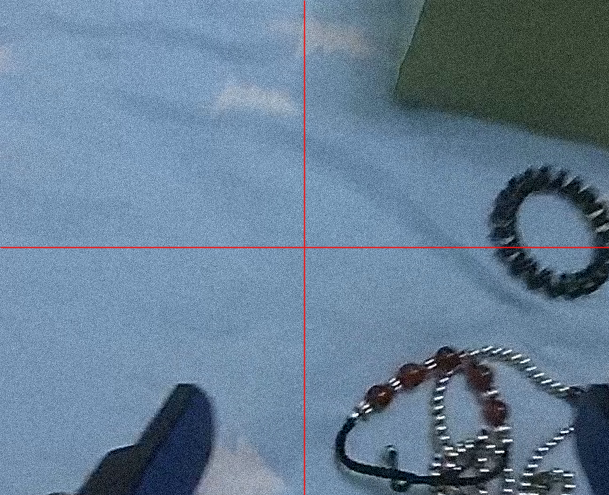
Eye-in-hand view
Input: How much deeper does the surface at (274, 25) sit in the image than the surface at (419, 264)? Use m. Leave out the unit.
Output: 0.06
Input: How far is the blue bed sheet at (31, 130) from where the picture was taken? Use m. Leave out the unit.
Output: 0.21
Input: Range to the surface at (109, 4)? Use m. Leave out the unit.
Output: 0.25
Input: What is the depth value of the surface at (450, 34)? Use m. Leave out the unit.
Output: 0.19
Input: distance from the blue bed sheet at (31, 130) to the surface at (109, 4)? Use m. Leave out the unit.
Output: 0.08
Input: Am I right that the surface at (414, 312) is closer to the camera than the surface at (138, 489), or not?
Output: no
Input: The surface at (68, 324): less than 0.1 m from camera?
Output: no
